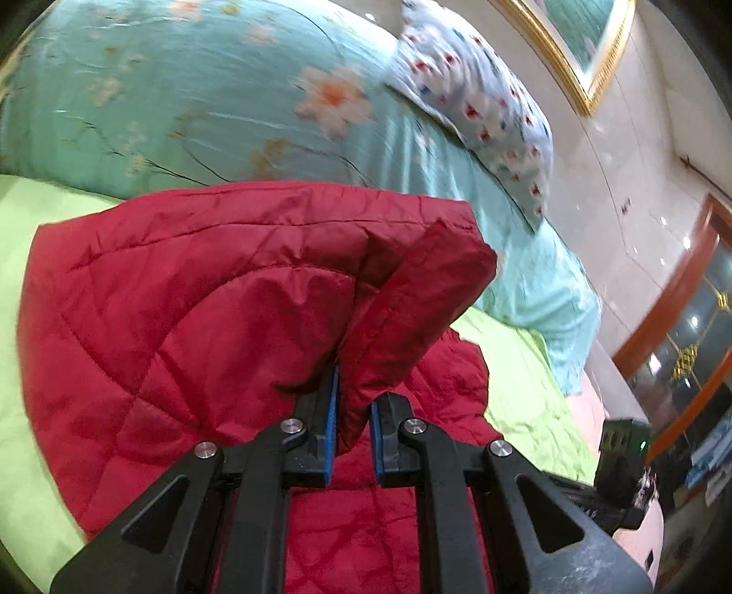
Input: How far is the spot at [266, 242] from me, looking through this camera? [inches] Digits only.
Output: 5.0
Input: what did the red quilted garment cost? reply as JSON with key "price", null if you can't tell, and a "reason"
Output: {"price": null, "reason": "can't tell the price from the photo"}
Input: Let me check the distance from the pale pillow @ [484, 95] to the spot at [262, 409]. [inches] Digits only.
Output: 20.4
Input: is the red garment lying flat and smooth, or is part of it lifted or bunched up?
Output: Part of it is lifted and bunched up between the gripper fingers.
Input: How far does the camera sit from the spot at [395, 352]? [inches] Digits only.
Output: 4.2
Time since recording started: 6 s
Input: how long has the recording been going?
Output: 6 s
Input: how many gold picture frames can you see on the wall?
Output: There is one gold frame, partly cut off at the top.
Input: Can you tell if the pale pillow @ [484, 95] is closer to the camera than the spot @ [412, 311]? (yes/no)
Output: No.
